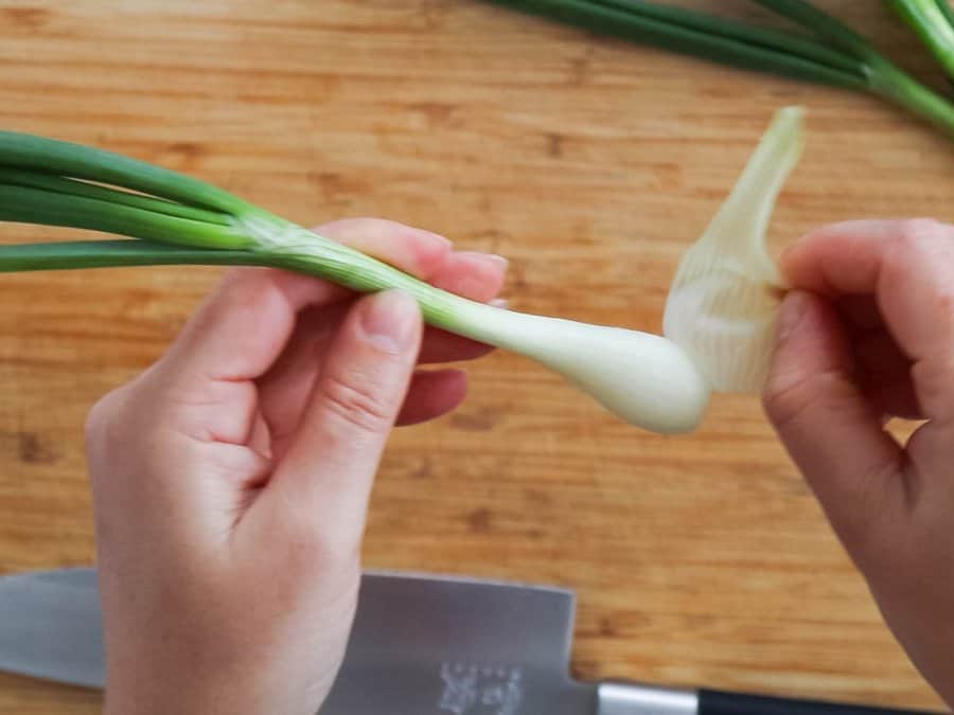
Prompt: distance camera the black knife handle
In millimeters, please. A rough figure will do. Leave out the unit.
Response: 361

